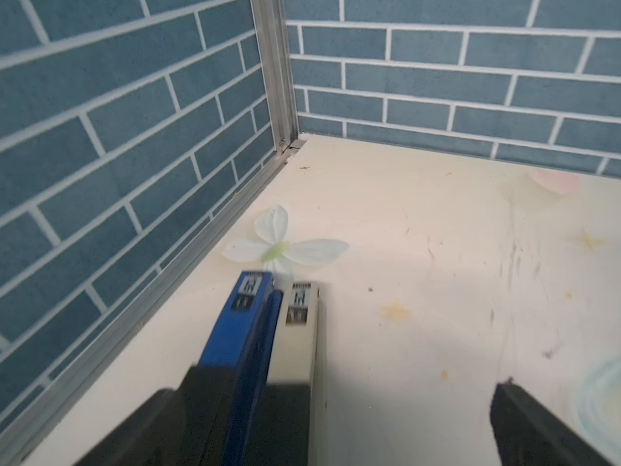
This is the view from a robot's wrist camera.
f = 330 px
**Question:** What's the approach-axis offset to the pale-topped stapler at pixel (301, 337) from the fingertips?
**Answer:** 7.7 cm.

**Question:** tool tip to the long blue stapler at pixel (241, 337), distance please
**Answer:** 11.8 cm.

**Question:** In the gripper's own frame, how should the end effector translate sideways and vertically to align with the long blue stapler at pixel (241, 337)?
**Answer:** 5.7 cm to the left, 6.7 cm down.

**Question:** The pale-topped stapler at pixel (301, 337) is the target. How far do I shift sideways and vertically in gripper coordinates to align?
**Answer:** 2.2 cm to the left, 6.6 cm down.

